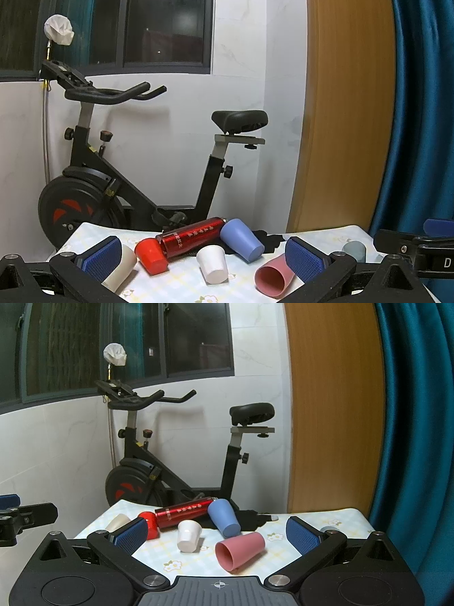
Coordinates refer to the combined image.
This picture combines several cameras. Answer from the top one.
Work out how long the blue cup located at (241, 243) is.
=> I'd guess 116 millimetres.
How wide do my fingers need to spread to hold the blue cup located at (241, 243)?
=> Around 63 millimetres across.
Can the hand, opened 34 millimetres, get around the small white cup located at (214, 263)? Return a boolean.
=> False
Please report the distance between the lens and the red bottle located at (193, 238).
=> About 576 millimetres from the camera.
